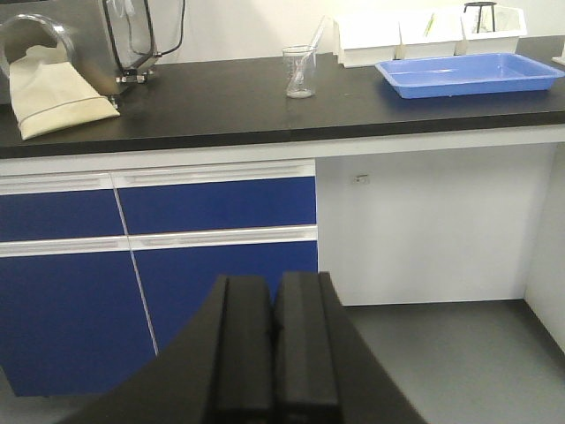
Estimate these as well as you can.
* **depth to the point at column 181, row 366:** 7.5 centimeters
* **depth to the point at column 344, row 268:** 132.3 centimeters
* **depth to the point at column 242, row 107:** 89.7 centimeters
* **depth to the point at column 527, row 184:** 119.5 centimeters
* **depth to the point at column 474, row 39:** 109.5 centimeters
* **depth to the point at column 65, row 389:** 103.7 centimeters
